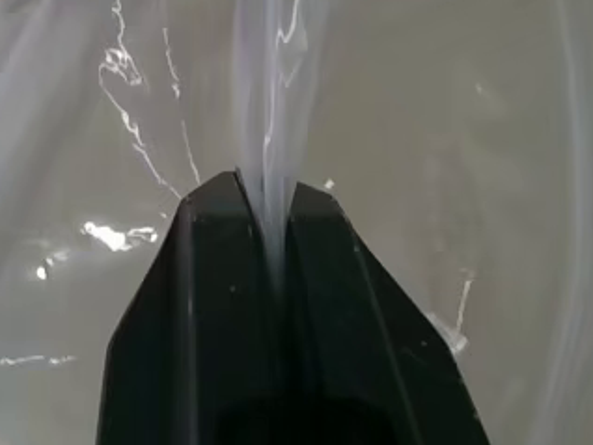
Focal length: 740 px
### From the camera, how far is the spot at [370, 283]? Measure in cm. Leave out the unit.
7.3

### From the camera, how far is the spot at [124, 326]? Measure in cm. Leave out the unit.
6.6

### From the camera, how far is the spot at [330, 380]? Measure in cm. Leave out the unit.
6.5

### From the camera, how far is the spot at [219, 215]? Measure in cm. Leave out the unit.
7.6

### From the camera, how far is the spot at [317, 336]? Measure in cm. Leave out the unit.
6.7

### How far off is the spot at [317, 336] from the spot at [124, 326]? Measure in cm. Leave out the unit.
1.7

